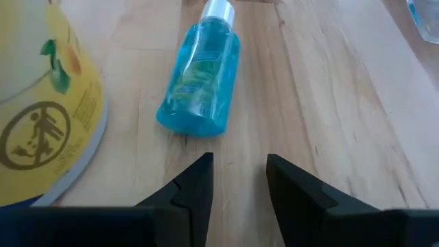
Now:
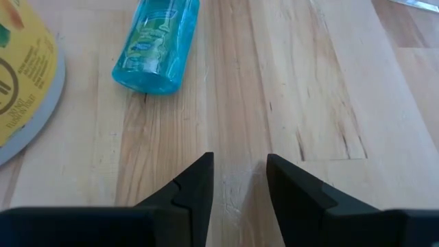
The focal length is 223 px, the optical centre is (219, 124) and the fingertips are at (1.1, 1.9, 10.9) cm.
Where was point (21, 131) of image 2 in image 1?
[65, 176]
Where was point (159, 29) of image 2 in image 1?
[204, 71]
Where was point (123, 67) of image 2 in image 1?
[167, 109]
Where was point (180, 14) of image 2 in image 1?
[222, 55]
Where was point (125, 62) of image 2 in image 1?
[169, 103]
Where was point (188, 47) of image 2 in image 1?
[231, 89]
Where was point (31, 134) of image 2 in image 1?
[72, 178]
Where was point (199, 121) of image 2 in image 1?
[243, 165]
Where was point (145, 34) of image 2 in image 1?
[190, 76]
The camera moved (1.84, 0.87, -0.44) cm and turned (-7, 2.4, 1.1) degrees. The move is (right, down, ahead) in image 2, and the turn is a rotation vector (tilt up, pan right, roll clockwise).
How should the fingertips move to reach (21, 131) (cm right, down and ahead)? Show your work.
Same point in image 1: (65, 176)
Lens distortion: small
Without the rotation = (65, 176) rotated by (7, -2.4, -1.1) degrees = (55, 152)
Parallax in x = 55 − 21 = 34 px
Pixels from centre = 55 − 219 = -164 px
Depth = (focal length × move right − pixels from centre × move ahead) ÷ parallax = (223 × 1.84 − (-164) × (-0.44)) ÷ 34 = (410.32 − 72.16) ÷ 34 = 338.16 ÷ 34 = 9.9 cm
Right of the camera = (x − centre x) × depth ÷ focal length = (21 − 219) × 9.9 ÷ 223 = -8.8 cm
Down from the camera = (y − centre y) × depth ÷ focal length = (131 − 124) × 9.9 ÷ 223 = 0.3 cm
Offset = (right, down, depth) − fingertips = (-8.8, 0.3, 9.9) − (1.1, 1.9, 10.9) = (-9.9, -1.6, -1.0) cm
If I closed now, would that point be between the fingertips? no
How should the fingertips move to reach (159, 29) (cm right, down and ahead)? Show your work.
Same point in image 1: (204, 71)
Lens distortion: small
Without the rotation = (204, 71) rotated by (7, -2.4, -1.1) degrees = (192, 41)
Parallax in x = 192 − 159 = 33 px
Pixels from centre = 192 − 219 = -27 px
Depth = (focal length × move right − pixels from centre × move ahead) ÷ parallax = (223 × 1.84 − (-27) × (-0.44)) ÷ 33 = (410.32 − 11.88) ÷ 33 = 398.44 ÷ 33 = 12.1 cm
Right of the camera = (x − centre x) × depth ÷ focal length = (159 − 219) × 12.1 ÷ 223 = -3.3 cm
Down from the camera = (y − centre y) × depth ÷ focal length = (29 − 124) × 12.1 ÷ 223 = -5.2 cm
Offset = (right, down, depth) − fingertips = (-3.3, -5.2, 12.1) − (1.1, 1.9, 10.9) = (-4.4, -7.1, 1.2) cm
If I closed now, would that point be between the fingertips? no
